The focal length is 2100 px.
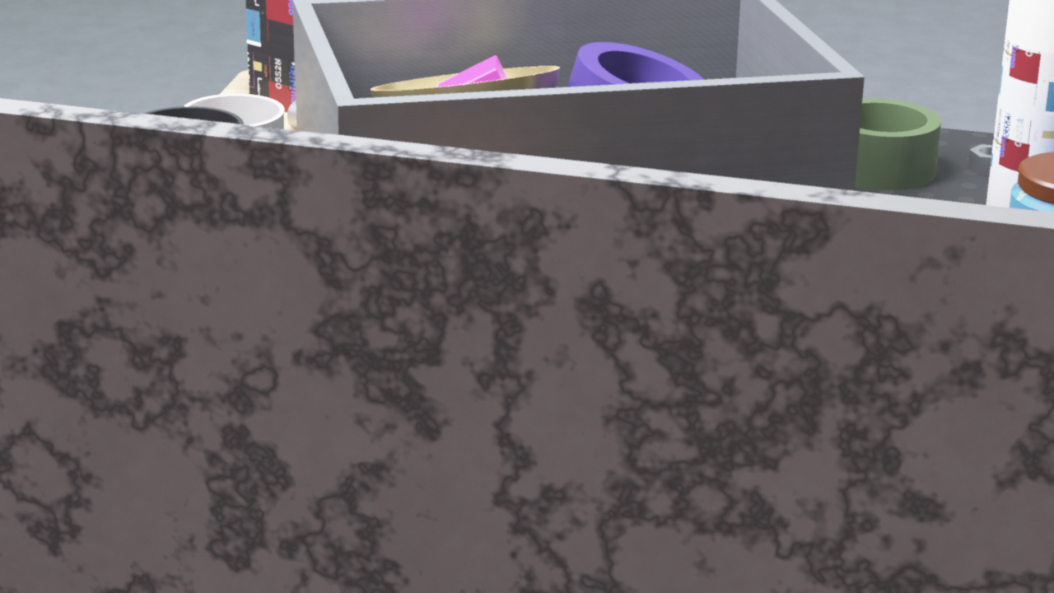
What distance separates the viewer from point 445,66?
170.0 cm

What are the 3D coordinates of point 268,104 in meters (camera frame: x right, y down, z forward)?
(-0.202, -0.150, 1.644)

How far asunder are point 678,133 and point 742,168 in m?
0.058

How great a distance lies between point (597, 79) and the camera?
5.197ft

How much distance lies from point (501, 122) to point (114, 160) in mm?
446

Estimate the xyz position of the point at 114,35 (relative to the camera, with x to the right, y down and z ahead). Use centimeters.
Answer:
(-87.8, -55.6, 447.3)

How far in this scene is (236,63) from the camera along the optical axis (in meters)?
4.313

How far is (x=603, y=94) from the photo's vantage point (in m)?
1.471

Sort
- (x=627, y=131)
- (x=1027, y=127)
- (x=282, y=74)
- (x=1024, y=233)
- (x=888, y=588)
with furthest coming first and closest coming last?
(x=282, y=74), (x=1027, y=127), (x=627, y=131), (x=888, y=588), (x=1024, y=233)

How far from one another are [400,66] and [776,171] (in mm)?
341

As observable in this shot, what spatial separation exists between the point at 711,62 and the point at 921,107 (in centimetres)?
20.7

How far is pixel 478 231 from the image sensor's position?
1.027 m

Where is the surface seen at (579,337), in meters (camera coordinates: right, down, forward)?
(0.026, 0.020, 1.035)

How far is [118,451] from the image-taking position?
113.5 cm

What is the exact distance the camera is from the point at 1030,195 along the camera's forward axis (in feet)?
4.928

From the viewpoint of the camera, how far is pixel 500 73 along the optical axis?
1597mm

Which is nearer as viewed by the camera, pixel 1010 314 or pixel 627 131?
pixel 1010 314

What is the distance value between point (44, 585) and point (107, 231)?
0.228m

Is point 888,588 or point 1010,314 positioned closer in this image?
point 1010,314

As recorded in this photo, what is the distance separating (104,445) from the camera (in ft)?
3.725

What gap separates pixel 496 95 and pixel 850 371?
0.515 metres

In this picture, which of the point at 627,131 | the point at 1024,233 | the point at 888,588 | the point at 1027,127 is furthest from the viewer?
the point at 1027,127
